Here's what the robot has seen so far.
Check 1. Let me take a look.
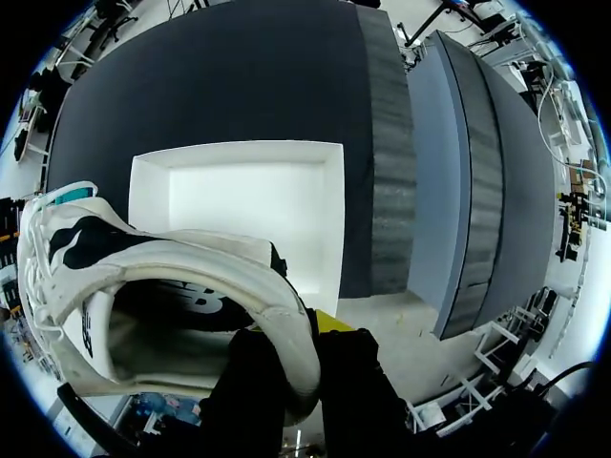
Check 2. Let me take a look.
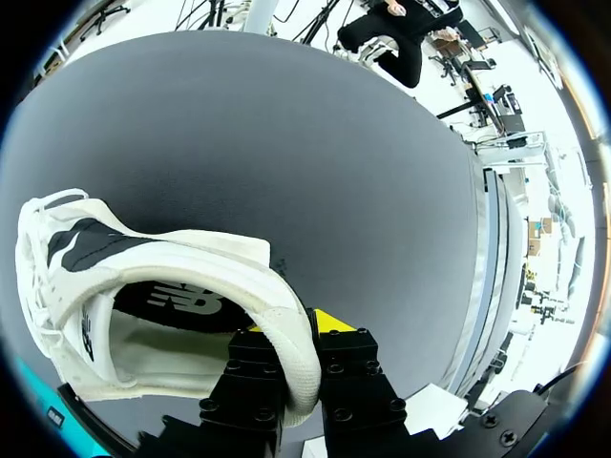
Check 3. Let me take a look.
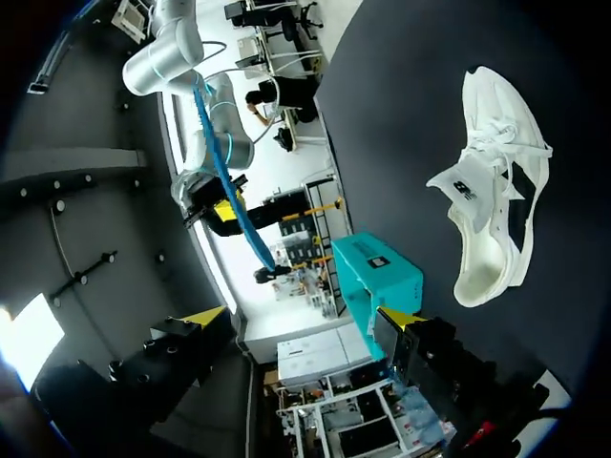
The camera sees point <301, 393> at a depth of 253.2 centimetres.
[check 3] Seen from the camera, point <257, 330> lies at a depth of 354.3 centimetres.
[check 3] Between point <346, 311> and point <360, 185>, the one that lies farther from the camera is point <346, 311>.
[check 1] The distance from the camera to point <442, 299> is 58.5 centimetres.
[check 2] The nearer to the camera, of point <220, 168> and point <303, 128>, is point <220, 168>.
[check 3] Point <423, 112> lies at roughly 27.4 centimetres from the camera.
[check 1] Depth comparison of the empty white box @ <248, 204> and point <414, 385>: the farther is point <414, 385>.
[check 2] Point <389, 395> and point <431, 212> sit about 34.2 centimetres from each other.
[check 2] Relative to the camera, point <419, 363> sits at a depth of 31.6 centimetres.
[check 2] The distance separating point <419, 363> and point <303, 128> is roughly 48.7 centimetres.
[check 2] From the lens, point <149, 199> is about 15.7 centimetres away.
